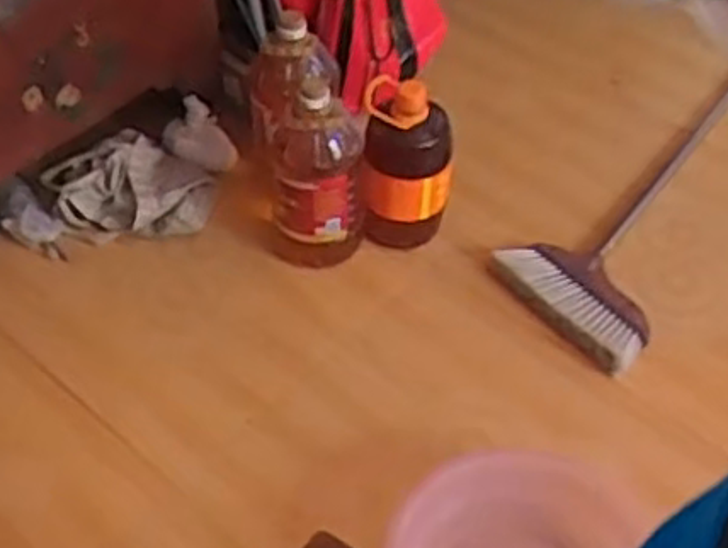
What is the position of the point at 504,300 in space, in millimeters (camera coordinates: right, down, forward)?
(236, 44, 1771)

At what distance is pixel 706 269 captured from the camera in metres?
1.782

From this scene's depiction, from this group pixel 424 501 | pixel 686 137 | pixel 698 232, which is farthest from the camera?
pixel 686 137

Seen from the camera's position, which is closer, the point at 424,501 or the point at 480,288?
the point at 424,501

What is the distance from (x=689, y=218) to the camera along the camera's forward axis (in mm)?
1862

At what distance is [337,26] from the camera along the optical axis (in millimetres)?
1990

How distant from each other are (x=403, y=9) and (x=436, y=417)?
89.0 cm

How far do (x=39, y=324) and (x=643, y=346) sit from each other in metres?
0.997

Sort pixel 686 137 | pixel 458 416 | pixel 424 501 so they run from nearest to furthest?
1. pixel 424 501
2. pixel 458 416
3. pixel 686 137

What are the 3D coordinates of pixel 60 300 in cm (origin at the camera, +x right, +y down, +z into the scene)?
(-51.9, 4.5, 178.3)

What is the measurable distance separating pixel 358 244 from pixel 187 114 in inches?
17.49

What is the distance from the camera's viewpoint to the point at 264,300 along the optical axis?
178.8 centimetres

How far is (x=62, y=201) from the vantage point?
191.6 cm

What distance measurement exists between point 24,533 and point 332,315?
602 mm

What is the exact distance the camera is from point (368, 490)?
1.575 meters

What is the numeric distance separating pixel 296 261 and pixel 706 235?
71.1cm

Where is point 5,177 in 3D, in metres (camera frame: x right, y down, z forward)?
(-0.654, -0.176, 1.905)

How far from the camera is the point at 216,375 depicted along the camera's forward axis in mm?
1697

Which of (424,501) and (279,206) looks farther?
(279,206)

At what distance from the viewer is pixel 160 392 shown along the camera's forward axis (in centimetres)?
167.7

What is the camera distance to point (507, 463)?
148.7 cm

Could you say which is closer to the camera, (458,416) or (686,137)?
(458,416)

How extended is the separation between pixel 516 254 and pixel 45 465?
839mm
